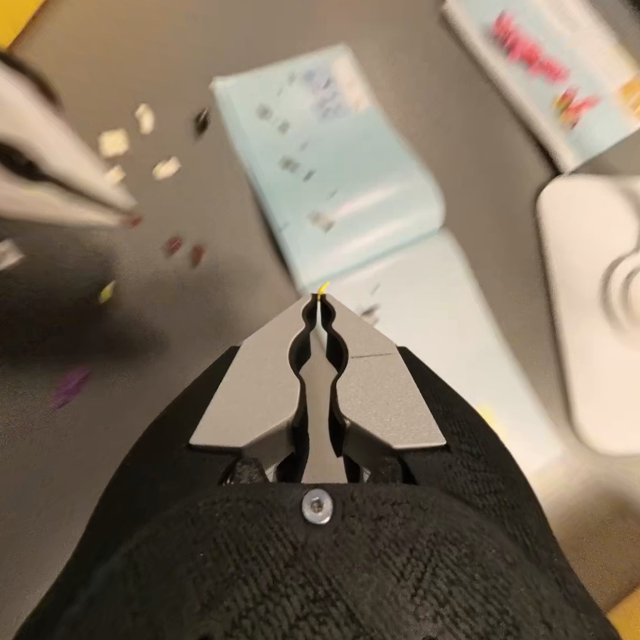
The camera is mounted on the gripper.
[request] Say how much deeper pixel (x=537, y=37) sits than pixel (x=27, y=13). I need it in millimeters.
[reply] 37mm
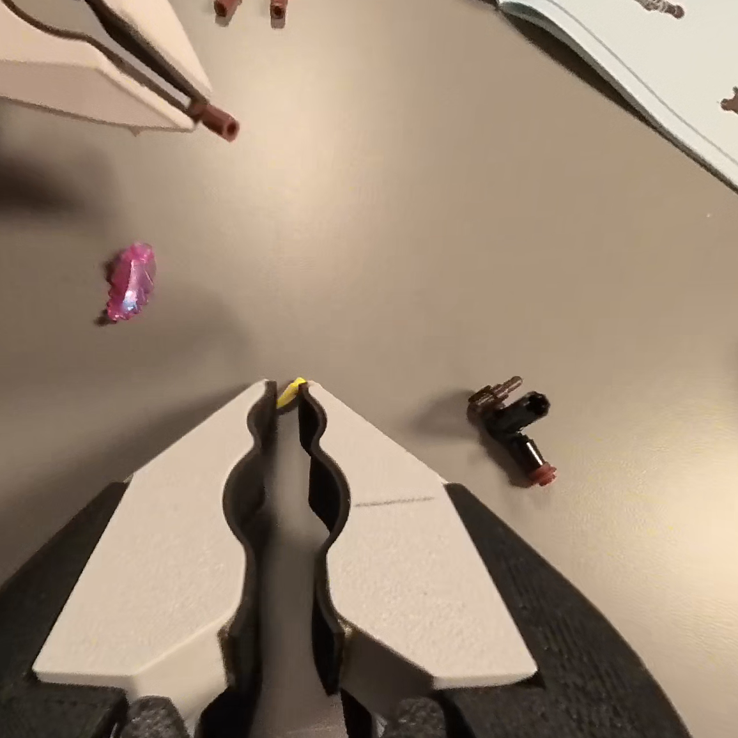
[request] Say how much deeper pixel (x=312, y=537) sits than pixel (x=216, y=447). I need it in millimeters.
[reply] 39mm
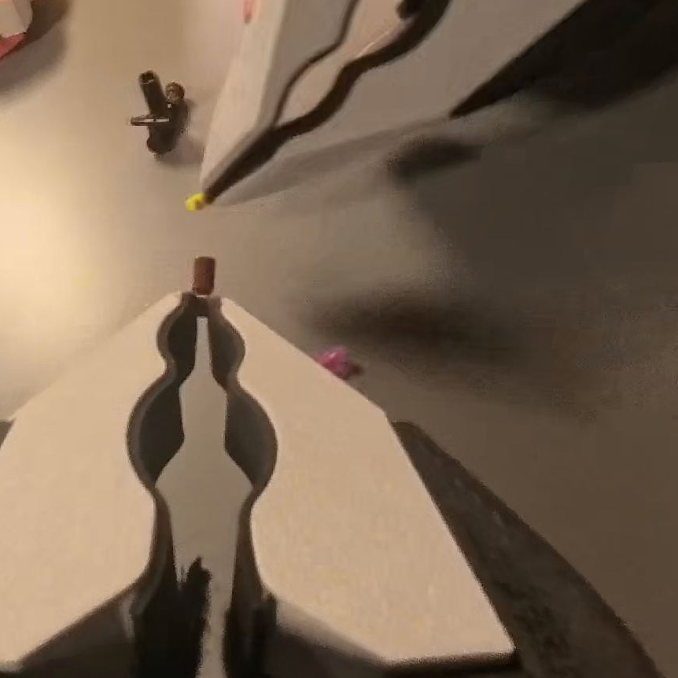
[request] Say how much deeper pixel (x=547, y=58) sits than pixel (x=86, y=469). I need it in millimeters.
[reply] 90mm
